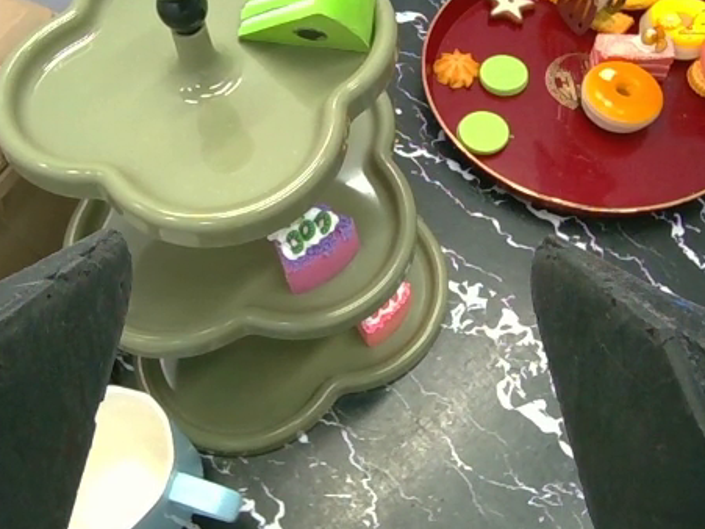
Gust hitting the light-blue mug at [143, 495] on its outward-facing side: would it move right or left in the photo?
right

Is the light-blue mug at [143, 495] in the direction the gripper goes when it moves right in the camera image?
no

